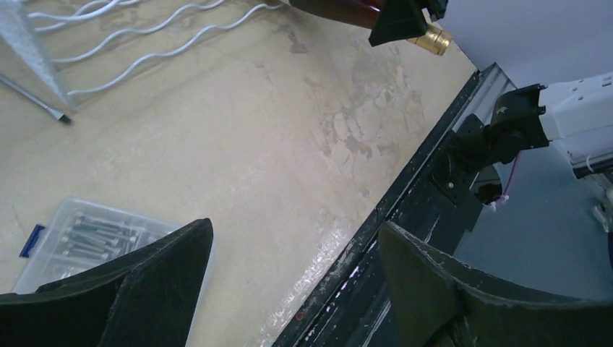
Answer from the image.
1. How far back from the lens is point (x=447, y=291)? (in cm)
7.5 cm
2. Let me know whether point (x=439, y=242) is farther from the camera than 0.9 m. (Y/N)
N
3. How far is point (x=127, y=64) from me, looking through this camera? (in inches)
14.1 in
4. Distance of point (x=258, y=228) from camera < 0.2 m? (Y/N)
N
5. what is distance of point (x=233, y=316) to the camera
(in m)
0.325 m
